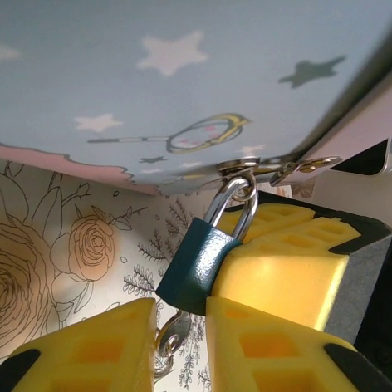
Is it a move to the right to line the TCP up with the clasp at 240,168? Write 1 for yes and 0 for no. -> 1
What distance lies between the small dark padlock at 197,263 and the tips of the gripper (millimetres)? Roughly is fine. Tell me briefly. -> That's about 16 mm.
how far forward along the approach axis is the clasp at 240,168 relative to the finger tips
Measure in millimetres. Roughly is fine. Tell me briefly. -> Roughly 27 mm.
